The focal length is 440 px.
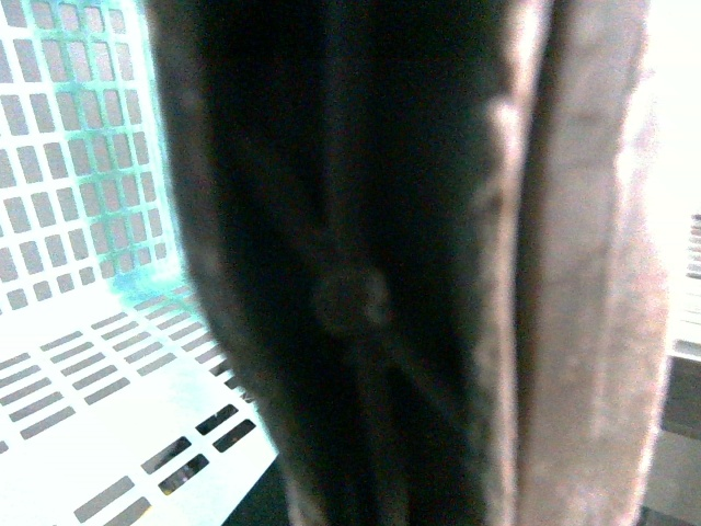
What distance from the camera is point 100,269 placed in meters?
0.282

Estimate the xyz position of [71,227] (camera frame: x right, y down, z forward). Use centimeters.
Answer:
(-16.9, -2.5, 26.4)

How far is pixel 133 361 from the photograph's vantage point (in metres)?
0.247

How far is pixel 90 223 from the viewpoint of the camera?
0.270 metres

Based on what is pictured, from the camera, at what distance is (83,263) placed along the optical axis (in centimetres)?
27.5

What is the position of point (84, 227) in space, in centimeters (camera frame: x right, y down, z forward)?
(-16.4, -2.6, 26.9)

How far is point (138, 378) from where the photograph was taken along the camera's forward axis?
23.5cm

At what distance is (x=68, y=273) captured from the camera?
0.271m

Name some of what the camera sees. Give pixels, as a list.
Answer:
- dark handle (362,296)

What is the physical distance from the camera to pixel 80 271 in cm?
27.5

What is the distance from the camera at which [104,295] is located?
0.934ft
